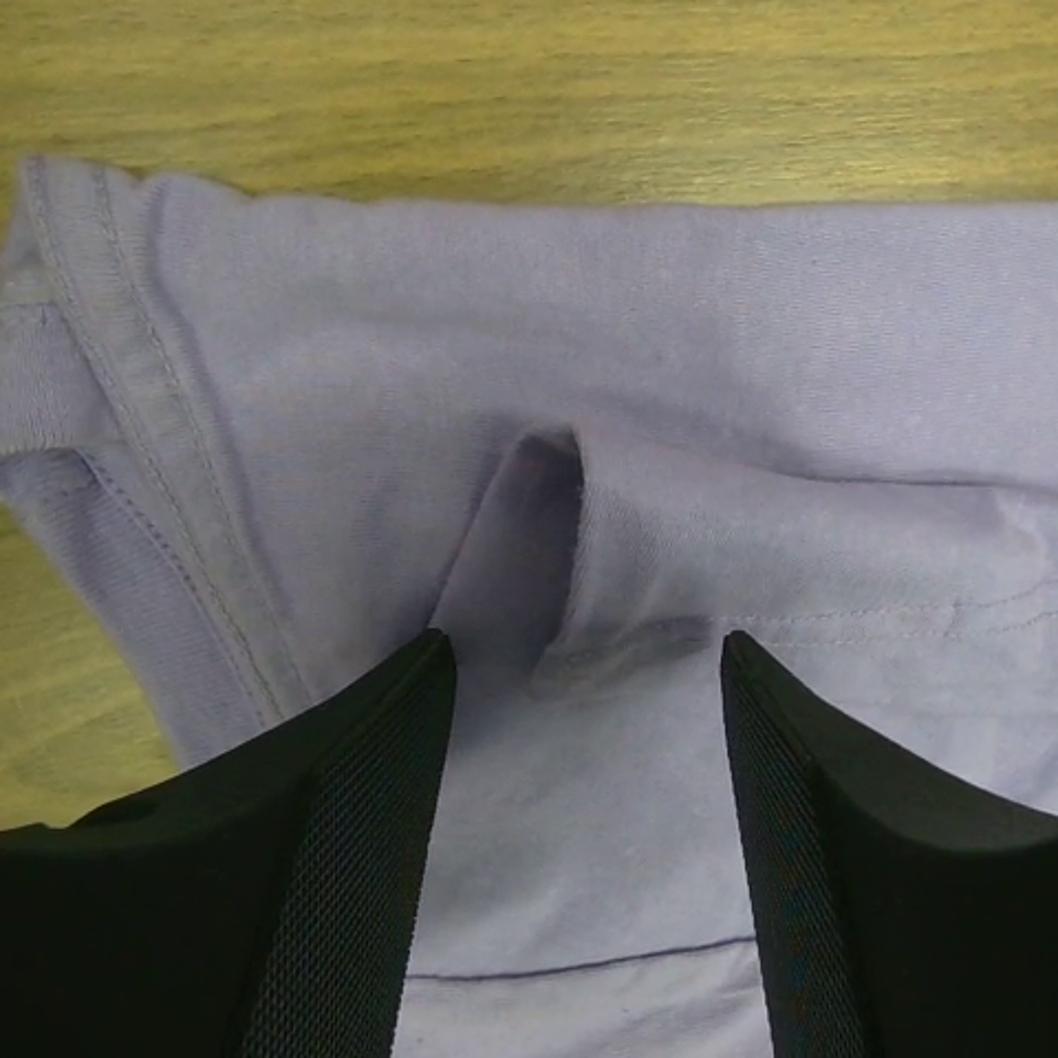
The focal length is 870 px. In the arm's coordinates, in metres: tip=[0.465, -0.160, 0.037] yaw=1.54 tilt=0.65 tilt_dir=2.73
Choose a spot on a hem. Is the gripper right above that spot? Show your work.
Hem: at (585, 649)
Going straight down, the gripper lands at: (581, 648)
Error right in the picture ≈ 0.001 m
Error up in the picture ≈ 0.000 m
Picture right, in the arm's axes = (cos(yaw), sin(yaw)) = (cos(1.54), sin(1.54)) = (0.031, 1.000)
Picture up, in the arm's axes = (-sin(yaw), cos(yaw)) = (-1.000, 0.031)
Move = error right × picture right + error up × picture up = 0.001 × (0.031, 1.000) + 0.000 × (-1.000, 0.031) = (0.000, 0.001) m
New position = tip + move = (0.465, -0.160) + (0.000, 0.001) = (0.465, -0.159) m
Length of the move = √(0.000² + 0.001²) = 0.001 m
Lined up (within 0.02 m)? 0.001 < 0.02, so yes
